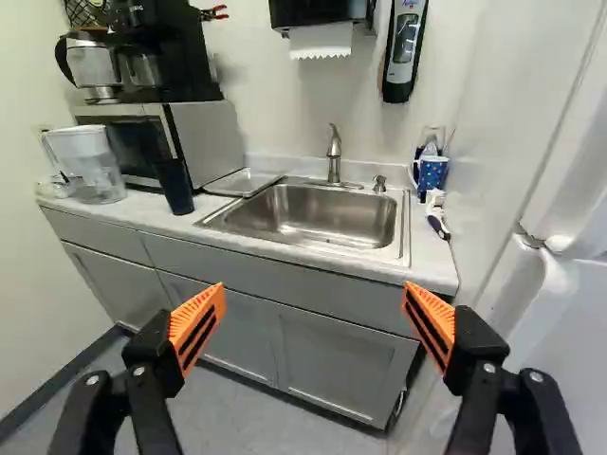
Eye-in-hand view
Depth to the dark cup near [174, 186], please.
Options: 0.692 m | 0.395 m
0.692 m
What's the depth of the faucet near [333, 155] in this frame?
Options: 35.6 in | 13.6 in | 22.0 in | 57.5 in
35.6 in
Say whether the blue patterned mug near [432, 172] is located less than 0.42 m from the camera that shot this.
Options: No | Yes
No
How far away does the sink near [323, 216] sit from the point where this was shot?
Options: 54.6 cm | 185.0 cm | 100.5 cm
100.5 cm
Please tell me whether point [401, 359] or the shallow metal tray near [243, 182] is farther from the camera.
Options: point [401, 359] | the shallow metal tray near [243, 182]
the shallow metal tray near [243, 182]
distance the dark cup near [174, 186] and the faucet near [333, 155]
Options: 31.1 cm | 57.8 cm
57.8 cm
